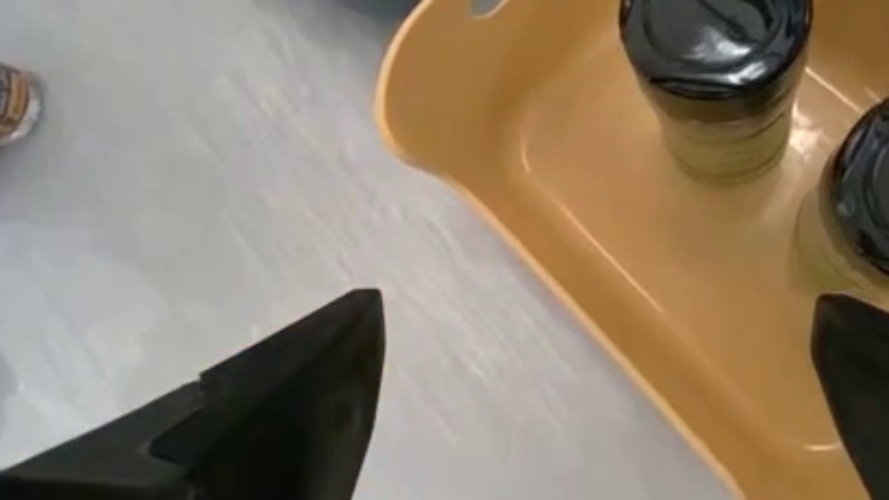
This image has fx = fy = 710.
Quick one: fingertip distance to the yellow bin located at <551, 218>? Tell me briefly.
=> 15.6 centimetres away.
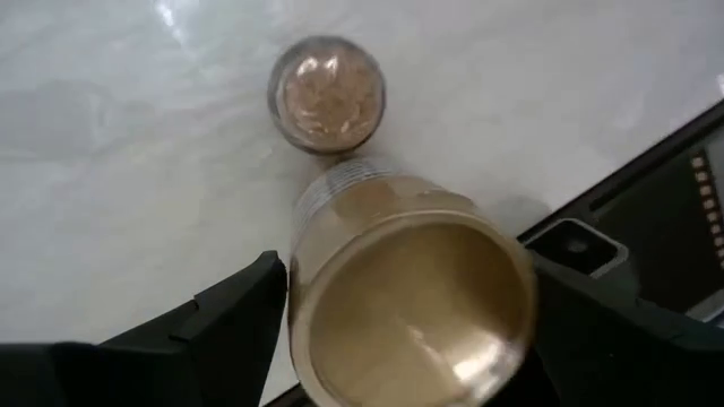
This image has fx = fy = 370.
Quick one: fingertip distance to the small cork-topped jar? Tell me briefly.
=> 5.7 centimetres away.
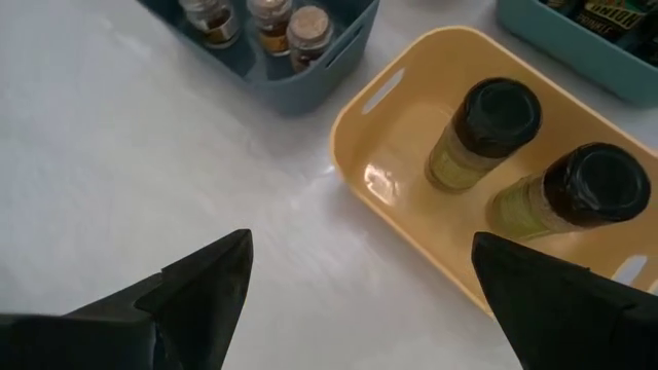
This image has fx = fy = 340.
Quick one: fingertip distance to the yellow bin located at <382, 154>? Tell me briefly.
=> 18.7 centimetres away.
